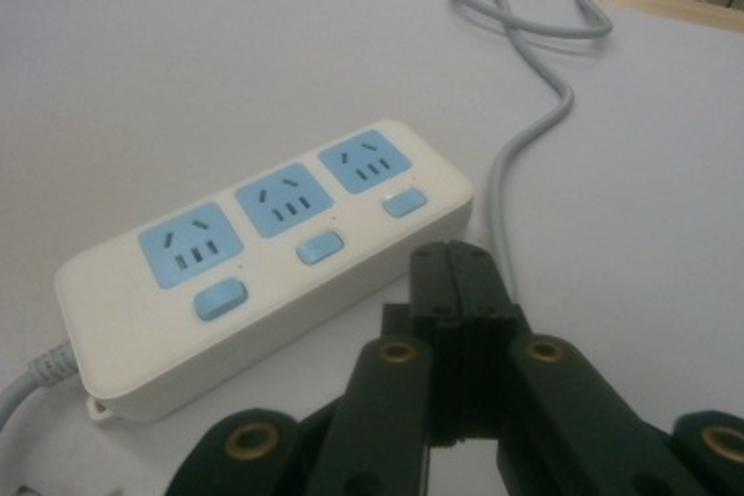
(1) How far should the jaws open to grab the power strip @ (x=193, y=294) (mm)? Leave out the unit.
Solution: 72
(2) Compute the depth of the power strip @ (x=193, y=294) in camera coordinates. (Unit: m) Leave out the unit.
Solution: 0.167
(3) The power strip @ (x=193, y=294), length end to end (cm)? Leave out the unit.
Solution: 16.4
